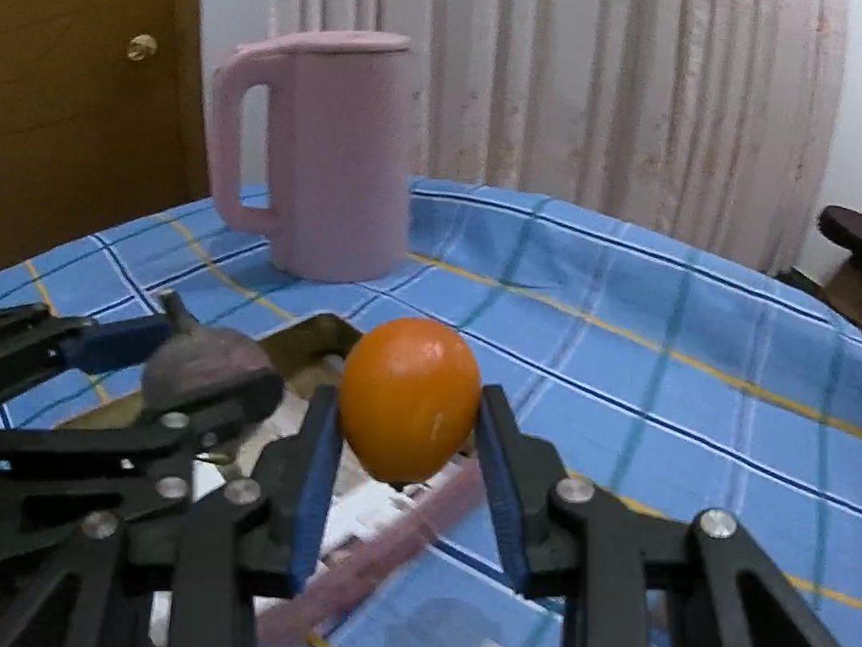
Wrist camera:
The camera is separated from the small orange near <412, 378> by eleven centimetres.
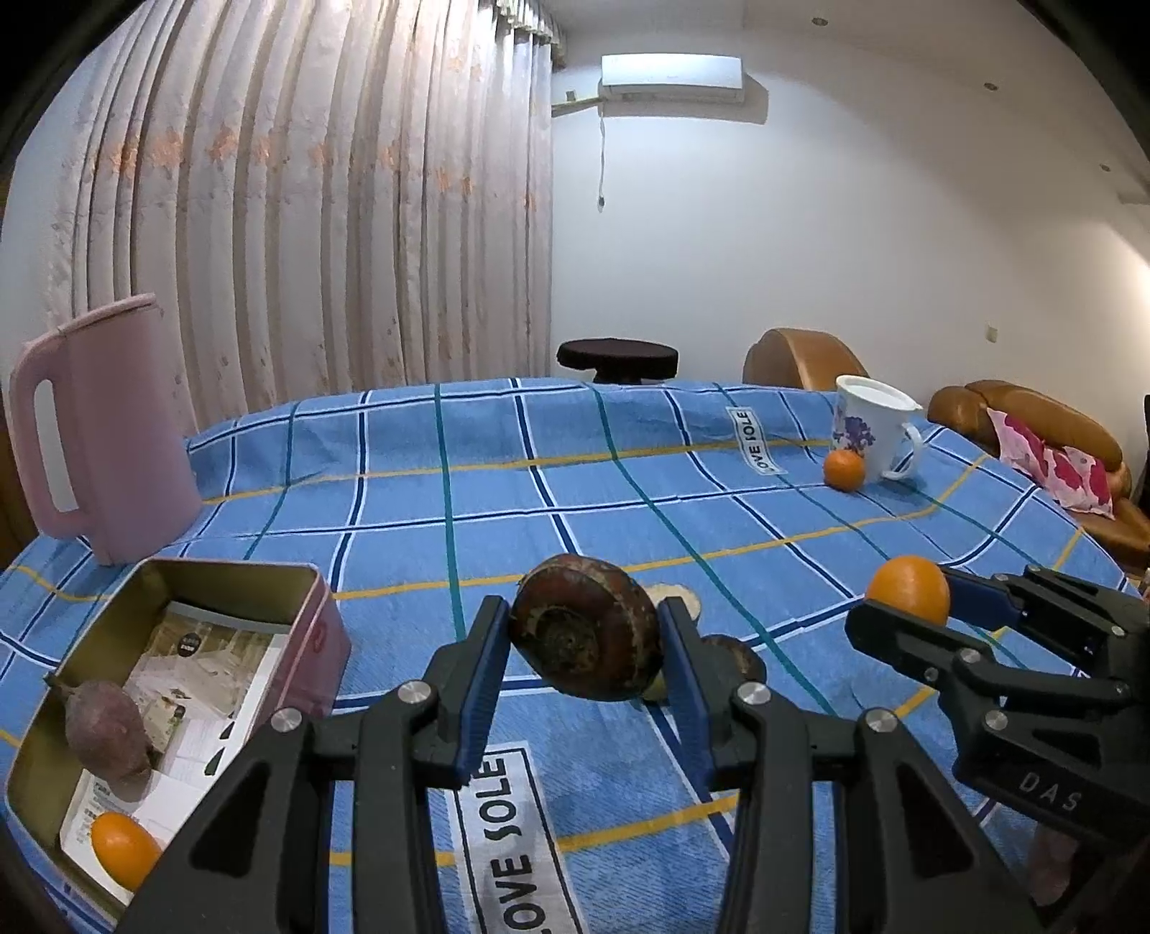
The camera is separated from the dark brown fruit near <584, 623> by eleven centimetres.
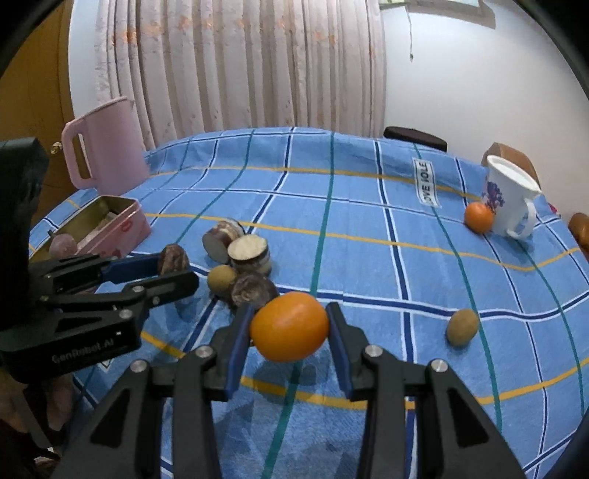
The camera is separated from the orange near <291, 326> by ten centimetres.
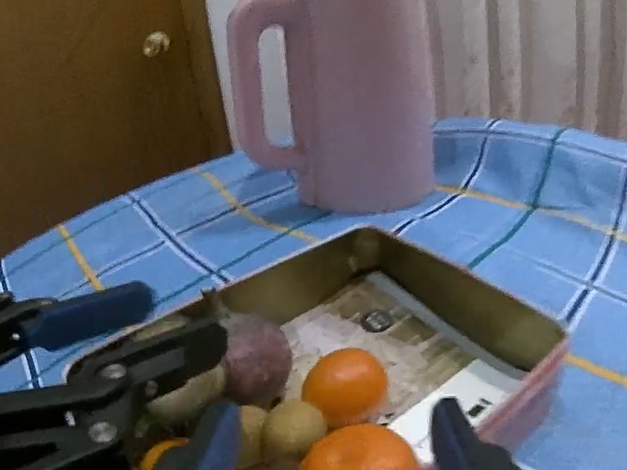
The camera is separated from the pink jug by thirty-one centimetres.
